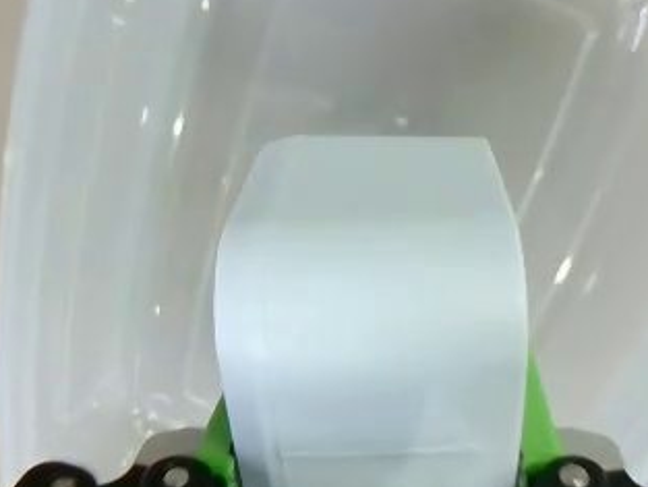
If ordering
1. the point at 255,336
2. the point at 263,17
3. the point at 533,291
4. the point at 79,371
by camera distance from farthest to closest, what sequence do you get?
the point at 79,371
the point at 533,291
the point at 263,17
the point at 255,336

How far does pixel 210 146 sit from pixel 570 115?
0.140m

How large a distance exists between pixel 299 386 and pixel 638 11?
20.8 cm

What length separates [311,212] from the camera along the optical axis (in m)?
0.111

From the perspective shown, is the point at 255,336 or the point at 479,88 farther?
the point at 479,88

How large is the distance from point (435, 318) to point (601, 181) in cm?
20.1

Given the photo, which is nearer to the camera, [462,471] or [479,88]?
[462,471]

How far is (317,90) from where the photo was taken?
27.7 centimetres

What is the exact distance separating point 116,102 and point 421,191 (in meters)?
0.204

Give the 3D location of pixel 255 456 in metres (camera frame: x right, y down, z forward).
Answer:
(-0.011, 0.033, 0.113)

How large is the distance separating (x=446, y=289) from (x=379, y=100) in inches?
7.23

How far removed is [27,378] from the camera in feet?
0.832

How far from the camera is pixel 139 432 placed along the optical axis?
37.9 cm

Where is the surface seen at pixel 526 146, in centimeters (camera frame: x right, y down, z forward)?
(7.7, -3.6, 27.7)

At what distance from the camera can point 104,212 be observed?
1.037ft

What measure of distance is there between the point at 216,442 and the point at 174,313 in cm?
22.7

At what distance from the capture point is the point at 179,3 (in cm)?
26.3

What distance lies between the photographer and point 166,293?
0.332 metres

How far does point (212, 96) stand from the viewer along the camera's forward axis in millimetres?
282

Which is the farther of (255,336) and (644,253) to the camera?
(644,253)

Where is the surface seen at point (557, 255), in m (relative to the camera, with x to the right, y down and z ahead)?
(0.095, 0.006, 0.297)

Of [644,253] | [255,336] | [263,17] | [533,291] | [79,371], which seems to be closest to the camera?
[255,336]

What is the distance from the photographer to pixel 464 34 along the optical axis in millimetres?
259
